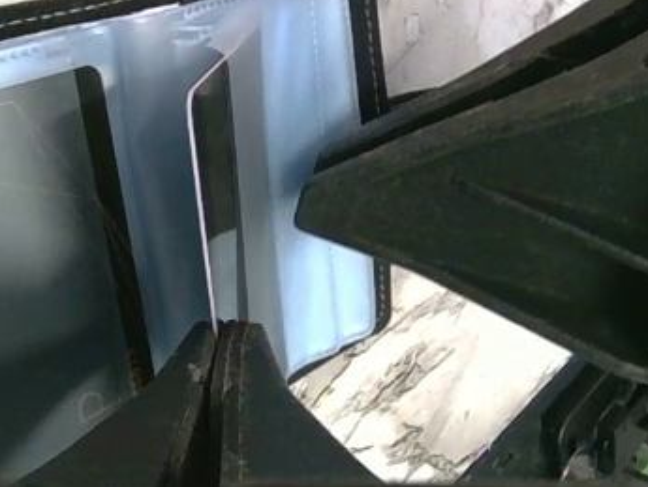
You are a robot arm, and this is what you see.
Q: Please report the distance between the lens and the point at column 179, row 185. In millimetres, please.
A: Approx. 161 mm
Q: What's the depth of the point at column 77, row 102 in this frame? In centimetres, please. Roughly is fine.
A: Approx. 14 cm
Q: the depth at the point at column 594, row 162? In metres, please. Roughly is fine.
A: Approx. 0.15 m
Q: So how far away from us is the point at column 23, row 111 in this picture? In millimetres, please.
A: Approx. 133 mm
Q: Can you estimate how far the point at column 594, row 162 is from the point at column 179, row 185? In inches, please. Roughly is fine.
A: Approx. 3 in
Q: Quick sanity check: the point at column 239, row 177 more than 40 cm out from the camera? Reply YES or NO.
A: NO
